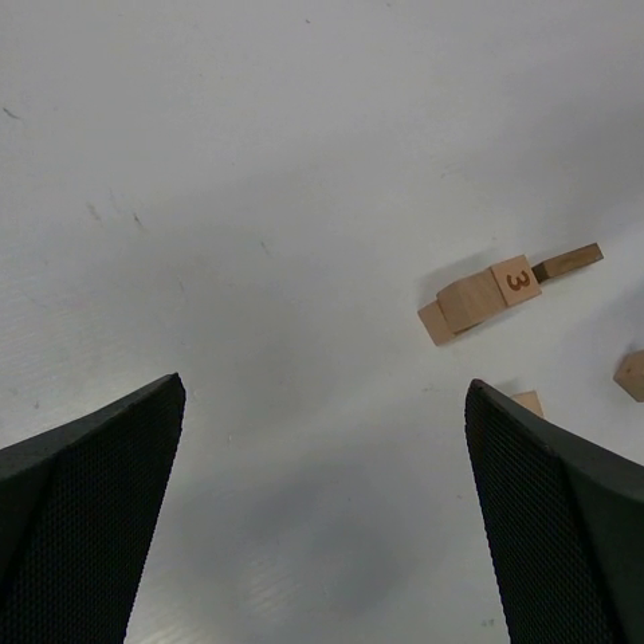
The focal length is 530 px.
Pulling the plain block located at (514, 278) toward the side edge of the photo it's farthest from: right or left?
left

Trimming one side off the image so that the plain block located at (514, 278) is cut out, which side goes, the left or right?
right

